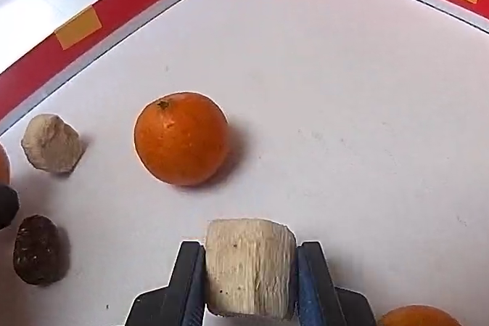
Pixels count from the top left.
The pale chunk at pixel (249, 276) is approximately 23 mm in width.
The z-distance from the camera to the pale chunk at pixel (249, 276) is 108 mm.
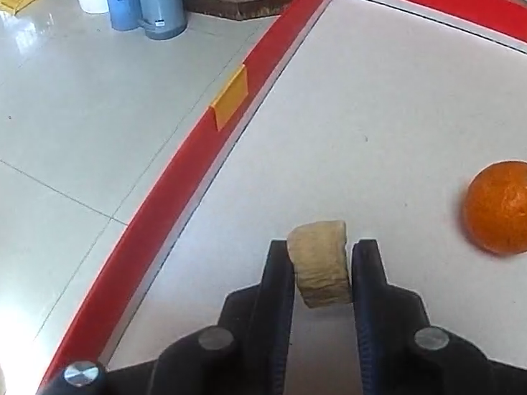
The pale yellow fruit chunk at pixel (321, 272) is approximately 14 mm in width.
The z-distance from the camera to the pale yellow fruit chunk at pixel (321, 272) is 107 mm.
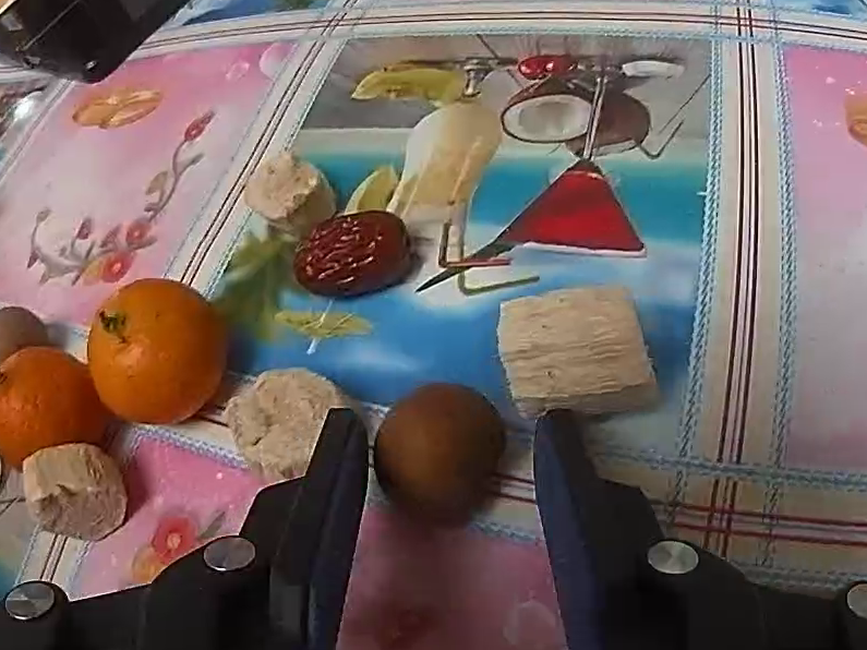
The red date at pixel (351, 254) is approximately 20 mm in width.
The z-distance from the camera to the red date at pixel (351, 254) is 155 mm.
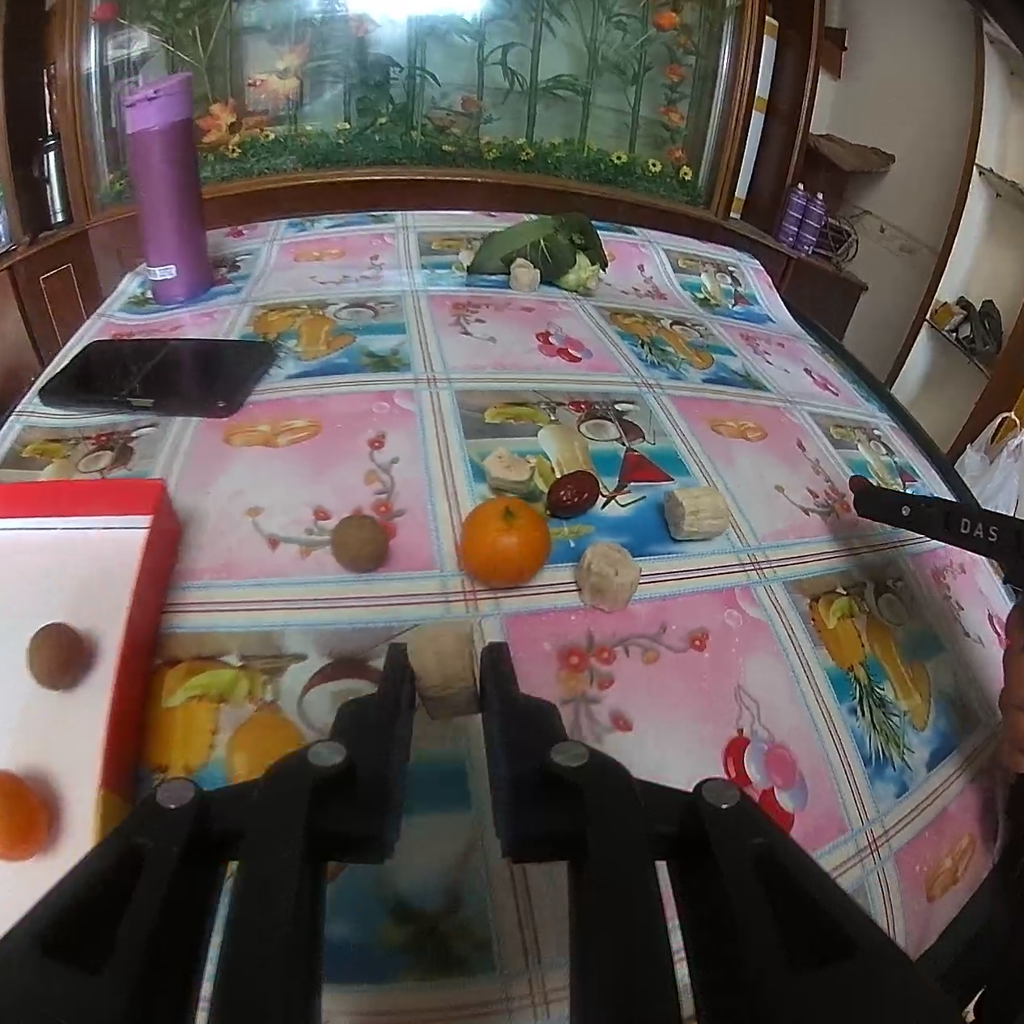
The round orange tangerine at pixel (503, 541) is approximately 34 mm in width.
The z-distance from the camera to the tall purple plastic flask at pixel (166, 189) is 301 mm.
